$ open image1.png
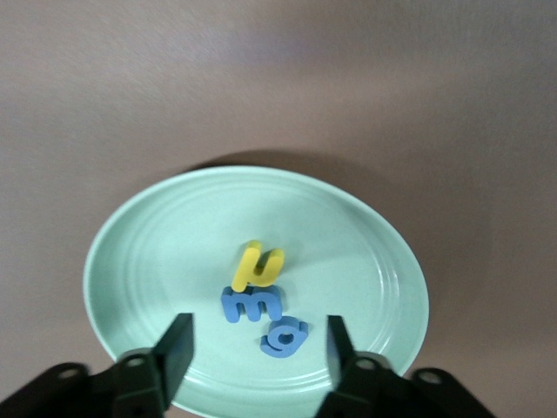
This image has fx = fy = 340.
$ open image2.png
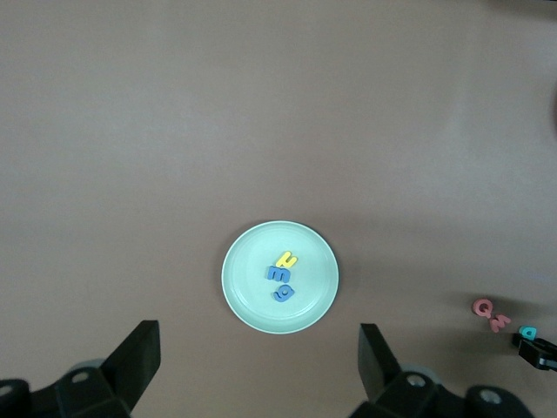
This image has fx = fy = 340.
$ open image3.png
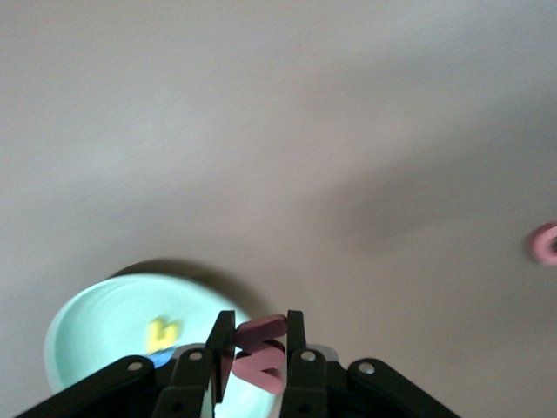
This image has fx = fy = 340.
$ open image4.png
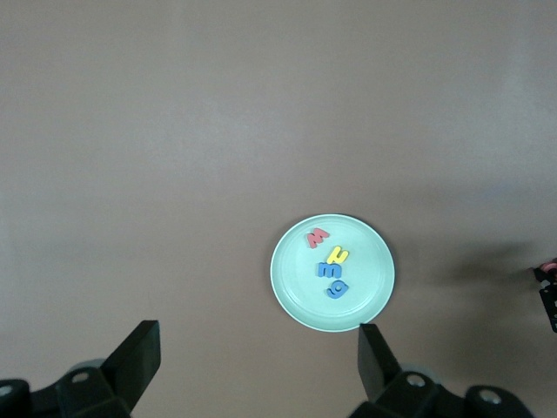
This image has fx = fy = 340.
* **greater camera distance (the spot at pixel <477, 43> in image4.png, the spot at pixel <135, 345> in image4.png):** the spot at pixel <477, 43> in image4.png
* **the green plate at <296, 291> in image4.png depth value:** 58.1 centimetres
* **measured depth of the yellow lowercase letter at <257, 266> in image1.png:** 20.5 centimetres
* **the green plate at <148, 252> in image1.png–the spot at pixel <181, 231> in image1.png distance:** 2.7 centimetres
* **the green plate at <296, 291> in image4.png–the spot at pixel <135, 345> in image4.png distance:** 46.9 centimetres
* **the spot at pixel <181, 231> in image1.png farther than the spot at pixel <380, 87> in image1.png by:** 3.7 centimetres
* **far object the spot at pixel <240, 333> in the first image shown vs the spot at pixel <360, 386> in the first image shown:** the spot at pixel <240, 333> in the first image shown
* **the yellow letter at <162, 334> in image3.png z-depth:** 30.0 centimetres
